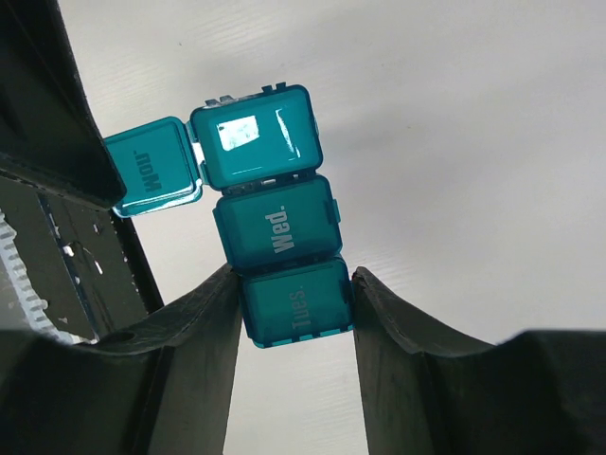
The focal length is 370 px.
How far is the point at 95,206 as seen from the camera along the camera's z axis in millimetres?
114

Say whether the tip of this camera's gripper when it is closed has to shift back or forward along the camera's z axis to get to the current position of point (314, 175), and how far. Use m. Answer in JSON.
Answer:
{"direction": "back", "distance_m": 0.029}

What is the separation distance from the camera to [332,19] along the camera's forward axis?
0.288 meters

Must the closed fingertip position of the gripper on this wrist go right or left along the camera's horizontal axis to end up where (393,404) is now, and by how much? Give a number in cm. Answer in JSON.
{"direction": "right", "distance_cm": 2.1}

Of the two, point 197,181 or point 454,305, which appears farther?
point 454,305

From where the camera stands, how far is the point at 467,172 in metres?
0.293

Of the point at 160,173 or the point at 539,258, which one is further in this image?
the point at 539,258

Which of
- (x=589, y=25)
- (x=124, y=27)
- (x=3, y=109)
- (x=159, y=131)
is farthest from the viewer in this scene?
(x=124, y=27)

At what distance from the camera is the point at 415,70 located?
0.940 feet

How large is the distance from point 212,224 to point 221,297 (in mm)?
229

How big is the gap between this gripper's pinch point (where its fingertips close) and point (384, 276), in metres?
0.182

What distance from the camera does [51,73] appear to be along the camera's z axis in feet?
0.339

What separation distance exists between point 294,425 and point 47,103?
33.9 centimetres

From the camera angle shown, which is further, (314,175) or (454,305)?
(454,305)

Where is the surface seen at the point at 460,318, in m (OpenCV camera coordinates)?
(0.132, 0.077, 0.313)

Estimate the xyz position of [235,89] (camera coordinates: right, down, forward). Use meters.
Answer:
(-0.057, -0.114, 0.307)

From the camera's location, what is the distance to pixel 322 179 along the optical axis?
0.391ft

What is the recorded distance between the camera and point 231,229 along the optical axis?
4.85 inches

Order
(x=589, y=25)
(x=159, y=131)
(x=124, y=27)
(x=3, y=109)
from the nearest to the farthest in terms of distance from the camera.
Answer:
1. (x=3, y=109)
2. (x=159, y=131)
3. (x=589, y=25)
4. (x=124, y=27)

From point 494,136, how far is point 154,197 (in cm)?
26.4

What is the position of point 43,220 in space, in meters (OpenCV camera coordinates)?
(-0.247, -0.006, 0.347)

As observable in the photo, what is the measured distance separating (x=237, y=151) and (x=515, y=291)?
28.1 centimetres

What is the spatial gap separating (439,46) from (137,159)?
255 millimetres

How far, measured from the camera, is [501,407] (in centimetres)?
3.9

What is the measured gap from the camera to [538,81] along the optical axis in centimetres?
27.6

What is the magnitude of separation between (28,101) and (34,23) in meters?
0.021

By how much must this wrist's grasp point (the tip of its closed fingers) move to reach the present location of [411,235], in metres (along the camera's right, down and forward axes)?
(0.091, -0.011, 0.158)
